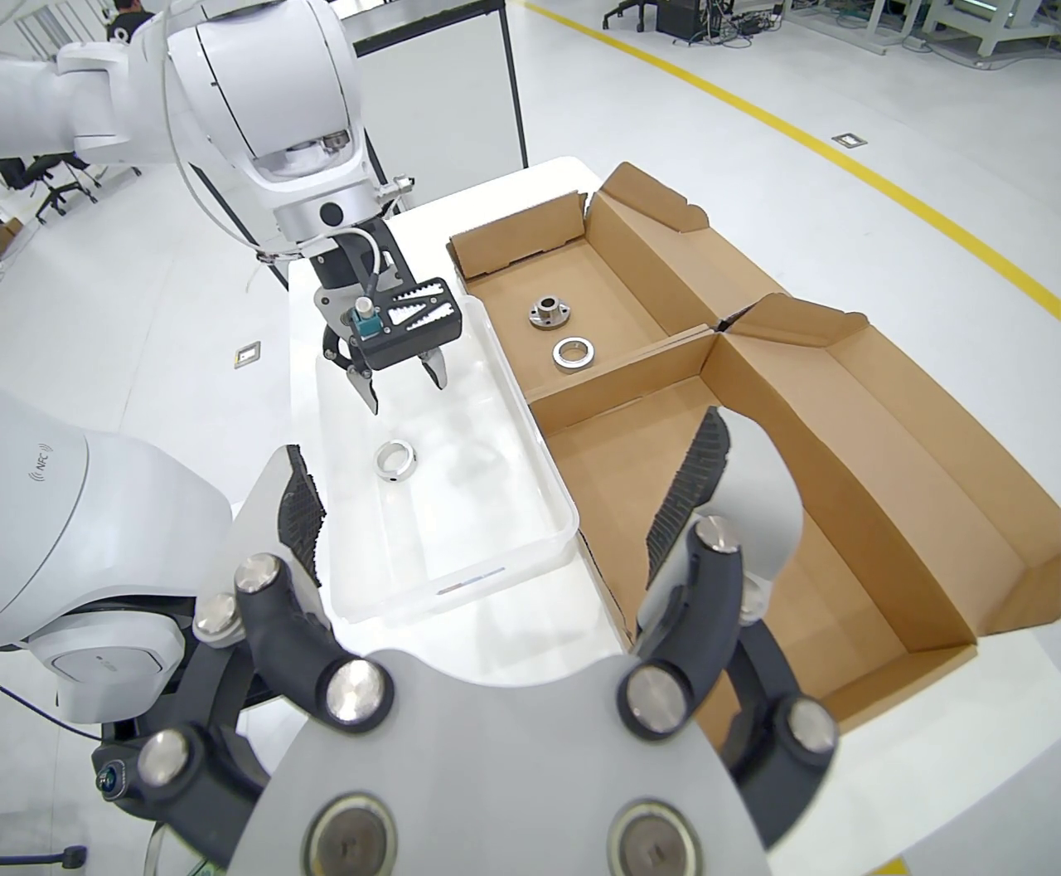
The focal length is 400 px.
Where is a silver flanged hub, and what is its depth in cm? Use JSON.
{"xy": [550, 311], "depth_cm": 52.5}
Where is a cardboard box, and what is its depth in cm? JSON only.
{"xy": [930, 546], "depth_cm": 26.9}
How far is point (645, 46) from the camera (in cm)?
281.5
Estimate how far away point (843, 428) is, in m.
0.348
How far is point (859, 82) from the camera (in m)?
2.030
